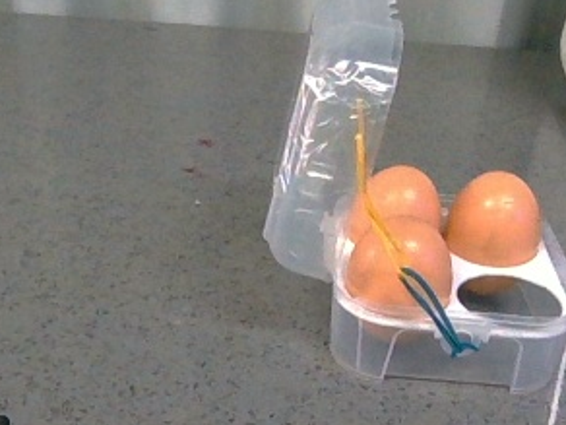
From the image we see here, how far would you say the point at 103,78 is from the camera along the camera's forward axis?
0.624 metres

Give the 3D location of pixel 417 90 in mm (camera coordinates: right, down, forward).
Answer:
(110, -99, 648)

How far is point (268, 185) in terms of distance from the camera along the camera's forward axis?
0.466 m

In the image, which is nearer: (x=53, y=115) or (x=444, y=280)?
(x=444, y=280)

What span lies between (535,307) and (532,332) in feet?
0.073

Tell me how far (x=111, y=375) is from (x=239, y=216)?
0.148m

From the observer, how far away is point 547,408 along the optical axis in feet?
1.000

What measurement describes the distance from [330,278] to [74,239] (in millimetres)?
150

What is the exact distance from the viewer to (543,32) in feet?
2.530

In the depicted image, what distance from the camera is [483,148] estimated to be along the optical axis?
540 millimetres

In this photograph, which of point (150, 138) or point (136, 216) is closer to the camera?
point (136, 216)

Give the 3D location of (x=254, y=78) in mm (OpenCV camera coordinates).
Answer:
(-23, -109, 648)

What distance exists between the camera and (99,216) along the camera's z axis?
1.382 feet

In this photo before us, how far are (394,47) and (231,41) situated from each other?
500 mm

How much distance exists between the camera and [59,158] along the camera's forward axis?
0.485 metres

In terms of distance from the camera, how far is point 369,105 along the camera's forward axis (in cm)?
25.9

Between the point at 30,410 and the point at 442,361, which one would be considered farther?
the point at 442,361

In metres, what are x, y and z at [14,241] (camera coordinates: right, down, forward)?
(-0.137, 0.015, 0.391)

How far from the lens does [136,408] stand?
288 millimetres

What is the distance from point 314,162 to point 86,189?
0.214 meters

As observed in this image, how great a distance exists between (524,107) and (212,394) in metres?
0.417

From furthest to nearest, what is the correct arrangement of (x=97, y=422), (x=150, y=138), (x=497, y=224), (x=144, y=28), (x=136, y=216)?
(x=144, y=28)
(x=150, y=138)
(x=136, y=216)
(x=497, y=224)
(x=97, y=422)

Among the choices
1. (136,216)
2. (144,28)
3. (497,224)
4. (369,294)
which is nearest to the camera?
(369,294)
